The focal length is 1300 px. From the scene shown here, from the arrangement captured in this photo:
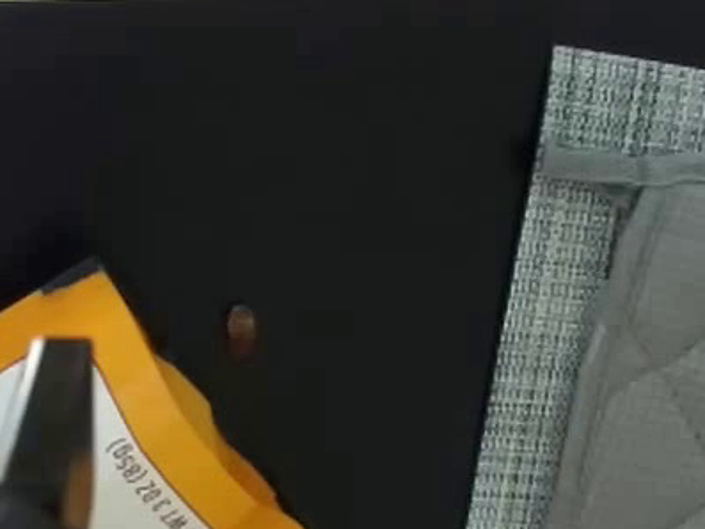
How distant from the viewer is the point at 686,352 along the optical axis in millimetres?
465

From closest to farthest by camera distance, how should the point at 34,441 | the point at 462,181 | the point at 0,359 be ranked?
the point at 34,441
the point at 0,359
the point at 462,181

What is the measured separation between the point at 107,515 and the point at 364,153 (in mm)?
140

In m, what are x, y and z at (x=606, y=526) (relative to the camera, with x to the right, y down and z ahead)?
(0.087, 0.091, 0.469)

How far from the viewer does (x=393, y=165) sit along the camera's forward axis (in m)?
0.426

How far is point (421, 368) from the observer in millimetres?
442

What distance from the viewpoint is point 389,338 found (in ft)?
1.430

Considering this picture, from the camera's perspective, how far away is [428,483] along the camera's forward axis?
450mm

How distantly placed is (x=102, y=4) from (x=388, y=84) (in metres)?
0.095

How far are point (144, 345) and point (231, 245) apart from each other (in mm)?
46

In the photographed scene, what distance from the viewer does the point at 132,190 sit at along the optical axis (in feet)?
1.311

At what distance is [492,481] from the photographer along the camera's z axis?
457mm

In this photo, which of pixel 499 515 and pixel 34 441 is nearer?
pixel 34 441

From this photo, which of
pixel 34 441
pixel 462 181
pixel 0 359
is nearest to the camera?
pixel 34 441

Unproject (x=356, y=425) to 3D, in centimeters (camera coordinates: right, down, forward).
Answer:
(0.0, 5.3, 43.8)

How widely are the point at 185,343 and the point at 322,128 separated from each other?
0.267 feet

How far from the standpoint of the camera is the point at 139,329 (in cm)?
40.6

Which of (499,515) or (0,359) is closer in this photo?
(0,359)

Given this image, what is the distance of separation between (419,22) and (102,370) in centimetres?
15.0

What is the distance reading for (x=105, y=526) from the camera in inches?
15.28

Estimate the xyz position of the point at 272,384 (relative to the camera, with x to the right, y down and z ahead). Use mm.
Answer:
(-27, 39, 425)

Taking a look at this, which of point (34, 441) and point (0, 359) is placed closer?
point (34, 441)

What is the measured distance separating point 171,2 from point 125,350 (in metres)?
0.107
